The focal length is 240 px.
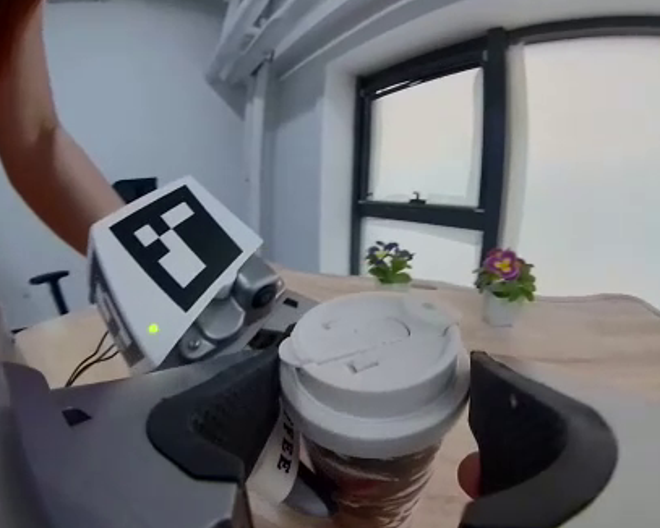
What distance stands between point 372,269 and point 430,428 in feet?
1.401

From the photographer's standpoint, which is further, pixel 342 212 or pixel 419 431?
pixel 342 212

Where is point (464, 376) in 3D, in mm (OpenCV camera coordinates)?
(52, 47, 86)

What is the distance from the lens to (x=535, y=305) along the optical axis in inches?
18.55

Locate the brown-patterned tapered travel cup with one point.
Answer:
(365, 494)

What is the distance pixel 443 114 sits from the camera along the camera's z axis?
103.6 cm

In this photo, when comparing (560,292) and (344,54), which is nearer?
(560,292)

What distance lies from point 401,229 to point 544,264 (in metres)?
0.805

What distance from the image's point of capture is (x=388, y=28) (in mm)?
838

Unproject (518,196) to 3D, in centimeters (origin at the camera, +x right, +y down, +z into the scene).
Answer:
(82.4, -28.6, 85.5)

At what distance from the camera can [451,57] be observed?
86.7 cm

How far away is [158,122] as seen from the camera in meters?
1.598

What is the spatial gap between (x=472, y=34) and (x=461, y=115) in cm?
41.6

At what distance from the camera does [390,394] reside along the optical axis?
7.3 centimetres

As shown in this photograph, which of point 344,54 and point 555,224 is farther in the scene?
point 344,54

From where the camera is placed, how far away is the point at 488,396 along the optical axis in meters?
0.068

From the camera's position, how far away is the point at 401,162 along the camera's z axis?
52.61 inches

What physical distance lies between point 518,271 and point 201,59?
2607mm
